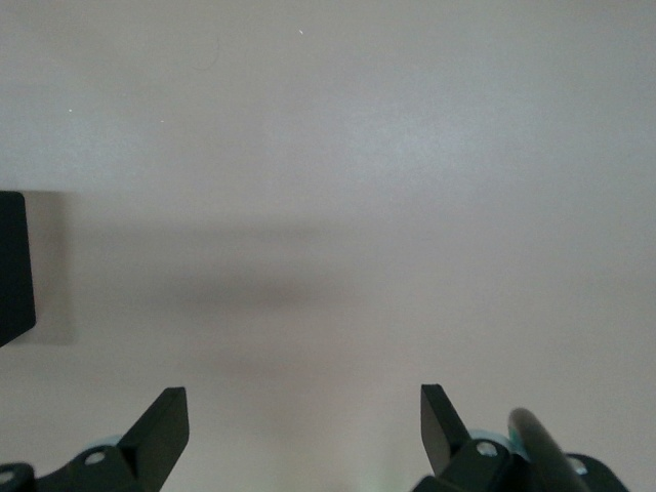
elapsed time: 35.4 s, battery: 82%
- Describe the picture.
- A plain, pale grey surface with soft shadows and a faint sheen, with a dark object at the left edge and two black gripper fingers at the bottom.
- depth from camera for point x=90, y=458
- approximately 0.103m
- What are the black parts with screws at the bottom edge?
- The gripper's fingers
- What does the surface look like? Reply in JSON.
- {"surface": "plain, smooth, pale grey"}
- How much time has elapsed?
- 35.4 s
